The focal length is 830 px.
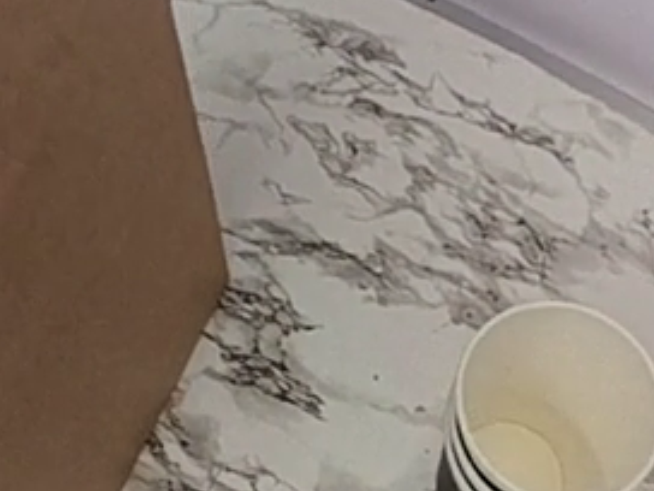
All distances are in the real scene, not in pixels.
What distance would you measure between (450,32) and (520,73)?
0.211 ft

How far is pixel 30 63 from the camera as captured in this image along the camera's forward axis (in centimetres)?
23.0

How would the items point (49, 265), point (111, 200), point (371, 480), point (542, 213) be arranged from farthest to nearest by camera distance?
point (542, 213), point (371, 480), point (111, 200), point (49, 265)

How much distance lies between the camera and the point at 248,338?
48.5cm

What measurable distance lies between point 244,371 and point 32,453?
0.181 meters

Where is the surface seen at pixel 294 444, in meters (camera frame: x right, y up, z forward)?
(-0.017, -0.110, 0.452)

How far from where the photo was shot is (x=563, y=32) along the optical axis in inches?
24.49

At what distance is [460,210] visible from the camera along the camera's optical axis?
0.541m

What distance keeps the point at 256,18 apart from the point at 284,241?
209 millimetres

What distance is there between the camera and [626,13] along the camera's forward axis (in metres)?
0.571

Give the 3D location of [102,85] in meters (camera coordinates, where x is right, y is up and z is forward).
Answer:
(-0.076, 0.055, 0.273)

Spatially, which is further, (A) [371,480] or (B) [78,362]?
(A) [371,480]

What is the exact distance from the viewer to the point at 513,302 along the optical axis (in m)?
0.506

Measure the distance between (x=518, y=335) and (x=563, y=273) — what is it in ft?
0.594

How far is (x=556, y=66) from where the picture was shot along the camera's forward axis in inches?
24.34

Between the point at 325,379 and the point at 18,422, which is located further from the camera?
the point at 325,379

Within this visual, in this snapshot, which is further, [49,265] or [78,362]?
[78,362]

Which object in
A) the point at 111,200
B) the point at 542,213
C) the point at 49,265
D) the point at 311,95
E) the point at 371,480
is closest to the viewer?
the point at 49,265

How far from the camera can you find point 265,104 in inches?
23.01

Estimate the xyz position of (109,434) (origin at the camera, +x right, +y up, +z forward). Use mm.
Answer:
(-102, -91, 381)

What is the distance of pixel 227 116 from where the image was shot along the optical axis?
22.69 inches

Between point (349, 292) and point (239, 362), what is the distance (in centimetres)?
8.0

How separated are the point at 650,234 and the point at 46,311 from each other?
40.8cm
